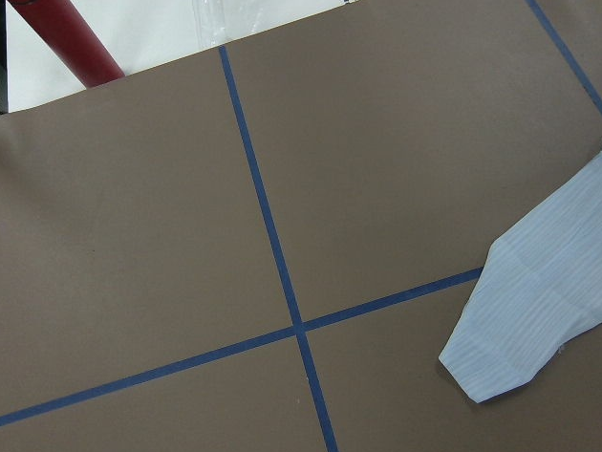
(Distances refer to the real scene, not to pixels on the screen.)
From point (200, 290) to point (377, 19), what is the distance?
420 millimetres

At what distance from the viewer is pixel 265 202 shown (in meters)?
0.521

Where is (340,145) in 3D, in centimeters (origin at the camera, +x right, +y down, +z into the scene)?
(4.7, -9.6, 53.3)

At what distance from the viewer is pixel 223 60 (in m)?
0.603

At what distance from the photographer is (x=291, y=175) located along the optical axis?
0.528 meters

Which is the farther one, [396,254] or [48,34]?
[48,34]

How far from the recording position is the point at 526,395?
1.357ft

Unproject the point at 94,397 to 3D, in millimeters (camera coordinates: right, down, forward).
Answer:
(-218, 180, 466)

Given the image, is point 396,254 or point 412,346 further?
point 396,254

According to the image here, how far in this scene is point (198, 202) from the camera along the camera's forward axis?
53.2 centimetres

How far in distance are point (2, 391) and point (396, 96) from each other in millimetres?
562

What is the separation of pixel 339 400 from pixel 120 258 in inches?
11.58

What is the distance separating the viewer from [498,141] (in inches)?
20.02

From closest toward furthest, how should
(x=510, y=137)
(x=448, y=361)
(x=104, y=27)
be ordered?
(x=448, y=361), (x=510, y=137), (x=104, y=27)

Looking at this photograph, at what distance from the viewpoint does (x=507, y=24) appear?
564 mm

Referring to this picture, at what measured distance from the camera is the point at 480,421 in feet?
1.348

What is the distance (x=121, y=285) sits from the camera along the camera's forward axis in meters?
0.506

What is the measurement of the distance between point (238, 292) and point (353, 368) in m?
0.145

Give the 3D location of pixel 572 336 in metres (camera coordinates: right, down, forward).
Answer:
(0.262, 0.107, 0.425)

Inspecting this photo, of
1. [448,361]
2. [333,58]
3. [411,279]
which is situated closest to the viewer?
[448,361]

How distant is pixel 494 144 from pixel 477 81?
0.291 feet

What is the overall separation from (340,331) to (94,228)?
319 mm
